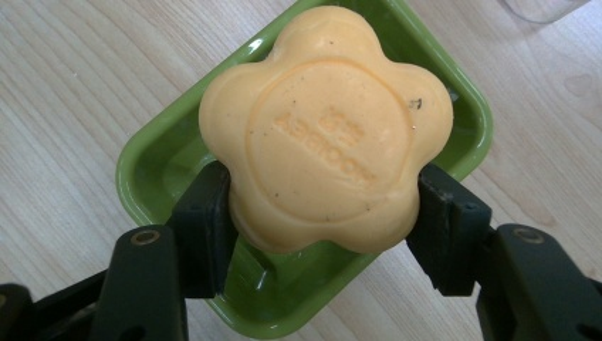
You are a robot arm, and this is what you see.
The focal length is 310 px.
(1) Under 5 centimeters from the camera, the green soap dish located at x=154, y=171? Yes or no? Not visible? Then just say "not visible".
Solution: no
(2) Say the depth of point x=210, y=313.
Solution: roughly 13.7 centimeters
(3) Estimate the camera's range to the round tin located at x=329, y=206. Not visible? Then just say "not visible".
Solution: not visible
